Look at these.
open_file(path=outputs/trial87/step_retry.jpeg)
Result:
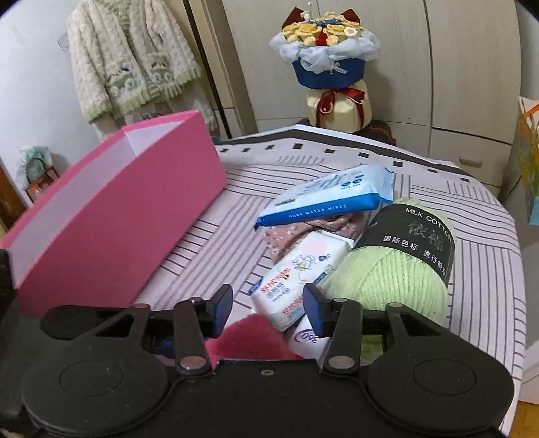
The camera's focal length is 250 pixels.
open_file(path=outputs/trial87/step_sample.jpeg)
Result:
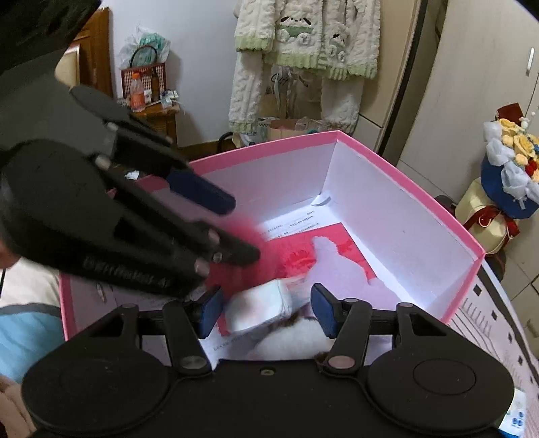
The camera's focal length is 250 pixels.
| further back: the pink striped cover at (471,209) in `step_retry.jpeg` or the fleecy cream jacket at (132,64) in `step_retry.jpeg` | the fleecy cream jacket |
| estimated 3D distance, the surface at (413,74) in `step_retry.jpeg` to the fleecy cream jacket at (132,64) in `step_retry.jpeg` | 105 cm |
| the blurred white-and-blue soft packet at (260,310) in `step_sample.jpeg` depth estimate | 13 cm |
